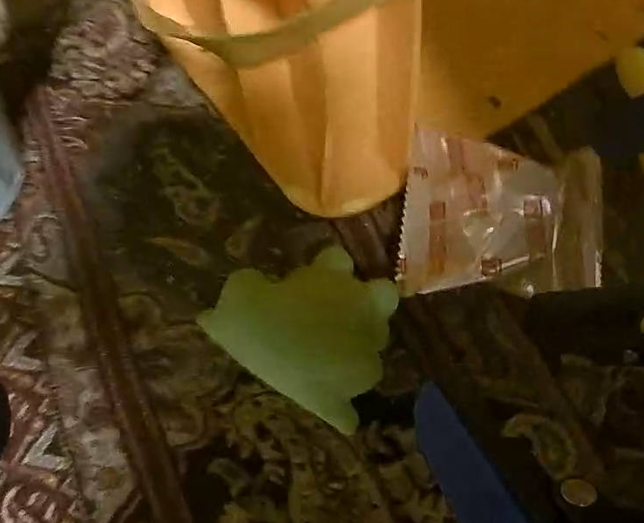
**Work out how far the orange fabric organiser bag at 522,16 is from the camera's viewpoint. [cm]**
23.0 cm

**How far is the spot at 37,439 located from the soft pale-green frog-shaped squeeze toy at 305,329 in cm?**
11.4 cm

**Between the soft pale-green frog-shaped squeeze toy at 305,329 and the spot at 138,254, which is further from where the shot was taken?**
the spot at 138,254

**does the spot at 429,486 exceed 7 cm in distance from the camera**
yes

